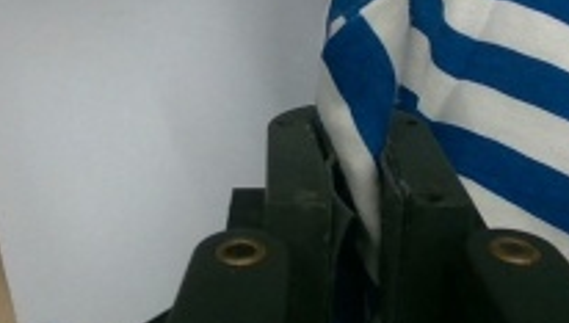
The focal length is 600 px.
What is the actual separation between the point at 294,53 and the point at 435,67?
3.5cm

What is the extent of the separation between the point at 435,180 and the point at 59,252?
3.38 inches

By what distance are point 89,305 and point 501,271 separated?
0.09 meters

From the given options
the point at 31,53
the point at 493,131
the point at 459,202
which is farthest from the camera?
the point at 31,53

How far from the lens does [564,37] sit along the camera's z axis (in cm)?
13.7

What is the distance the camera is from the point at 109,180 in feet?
0.45

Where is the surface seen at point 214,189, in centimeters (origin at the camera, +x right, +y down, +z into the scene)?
(-1.5, 0.6, 13.4)

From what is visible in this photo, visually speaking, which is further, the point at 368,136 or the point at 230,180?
the point at 230,180

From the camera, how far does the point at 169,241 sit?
130mm

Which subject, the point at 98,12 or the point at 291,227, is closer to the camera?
the point at 291,227

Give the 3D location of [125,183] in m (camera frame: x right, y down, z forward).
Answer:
(-0.035, 0.005, 0.135)

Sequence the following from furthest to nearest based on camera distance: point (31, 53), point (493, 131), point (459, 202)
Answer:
point (31, 53), point (493, 131), point (459, 202)

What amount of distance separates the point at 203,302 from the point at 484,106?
8.5 centimetres

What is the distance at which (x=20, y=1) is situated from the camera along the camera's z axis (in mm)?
155

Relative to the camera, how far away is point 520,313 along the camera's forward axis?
0.200 feet

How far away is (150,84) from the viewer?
5.67 inches

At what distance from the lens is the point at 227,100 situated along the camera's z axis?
14.1cm

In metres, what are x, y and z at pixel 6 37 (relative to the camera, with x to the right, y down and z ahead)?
(-0.071, -0.032, 0.151)

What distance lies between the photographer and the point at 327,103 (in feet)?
0.31

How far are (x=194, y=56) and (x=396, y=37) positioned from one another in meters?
0.06

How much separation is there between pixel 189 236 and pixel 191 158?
18mm

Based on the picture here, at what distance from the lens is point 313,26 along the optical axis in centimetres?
14.7
